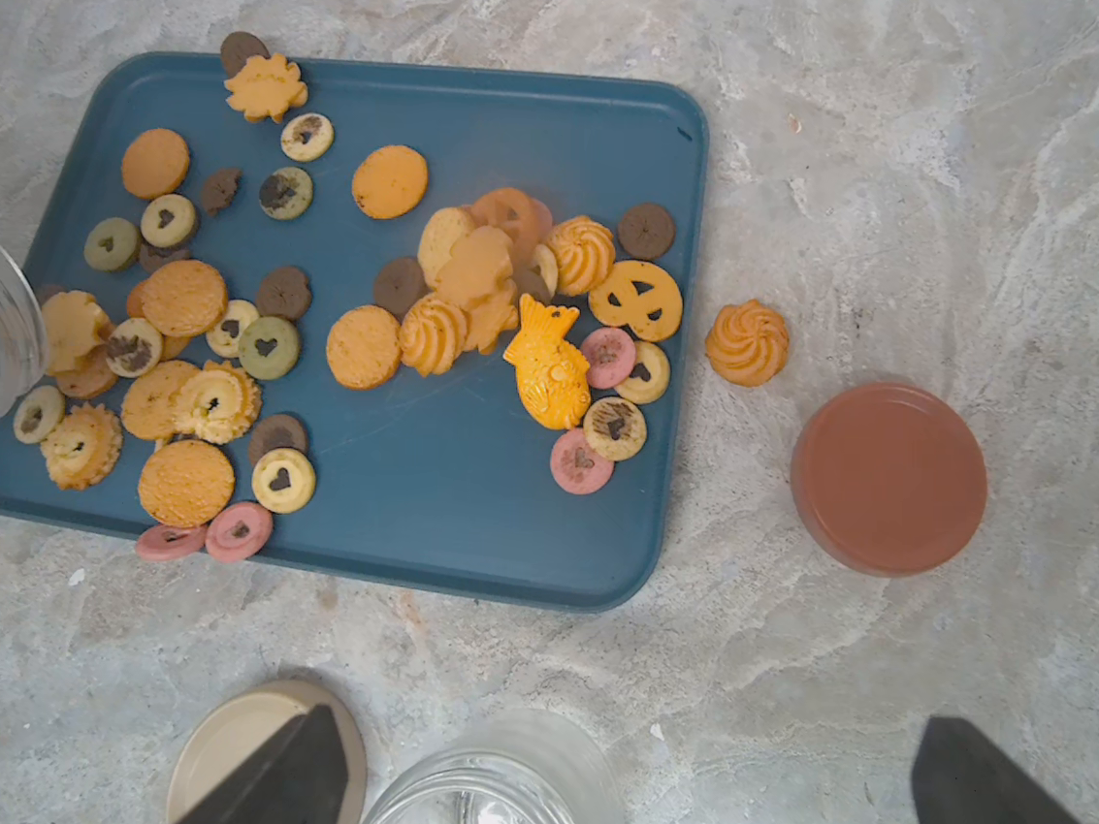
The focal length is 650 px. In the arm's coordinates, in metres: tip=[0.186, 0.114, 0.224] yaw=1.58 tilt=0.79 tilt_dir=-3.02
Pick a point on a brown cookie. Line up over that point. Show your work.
Brown cookie: at (242, 50)
Spot straight below the gripper: (683, 653)
Offset right in the picture ~ -0.257 m
Offset up in the picture ~ 0.314 m
Picture right, in the arm's axes = (cos(yaw), sin(yaw)) = (cos(1.58), sin(1.58)) = (-0.009, 1.000)
Picture up, in the arm's axes = (-sin(yaw), cos(yaw)) = (-1.000, -0.009)
Move = offset right * picture right + offset up * picture up = -0.257 * (-0.009, 1.000) + 0.314 * (-1.000, -0.009) = (-0.312, -0.260) m
Target = tip + move = (0.186, 0.114) + (-0.312, -0.260) = (-0.126, -0.146) m
Length of the move = sqrt((-0.312)**2 + (-0.260)**2) = 0.406 m
Lined up to begin with (within 0.02 m)? 0.406 >= 0.02, so no
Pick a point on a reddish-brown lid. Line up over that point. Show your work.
Reddish-brown lid: at (888, 475)
Spot straight below the gripper: (683, 653)
Offset right in the picture ~ 0.095 m
Offset up in the picture ~ 0.072 m
Picture right, in the arm's axes = (cos(yaw), sin(yaw)) = (cos(1.58), sin(1.58)) = (-0.009, 1.000)
Picture up, in the arm's axes = (-sin(yaw), cos(yaw)) = (-1.000, -0.009)
Move = offset right * picture right + offset up * picture up = 0.095 * (-0.009, 1.000) + 0.072 * (-1.000, -0.009) = (-0.073, 0.094) m
Target = tip + move = (0.186, 0.114) + (-0.073, 0.094) = (0.113, 0.208) m
Length of the move = sqrt((-0.073)**2 + 0.094**2) = 0.119 m
Lined up to begin with (within 0.02 m)? 0.119 >= 0.02, so no
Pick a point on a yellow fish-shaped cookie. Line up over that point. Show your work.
Yellow fish-shaped cookie: at (548, 378)
Spot straight below the gripper: (683, 653)
Offset right in the picture ~ -0.061 m
Offset up in the picture ~ 0.115 m
Picture right, in the arm's axes = (cos(yaw), sin(yaw)) = (cos(1.58), sin(1.58)) = (-0.009, 1.000)
Picture up, in the arm's axes = (-sin(yaw), cos(yaw)) = (-1.000, -0.009)
Move = offset right * picture right + offset up * picture up = -0.061 * (-0.009, 1.000) + 0.115 * (-1.000, -0.009) = (-0.114, -0.062) m
Target = tip + move = (0.186, 0.114) + (-0.114, -0.062) = (0.072, 0.052) m
Length of the move = sqrt((-0.114)**2 + (-0.062)**2) = 0.130 m
Lined up to begin with (within 0.02 m)? 0.130 >= 0.02, so no
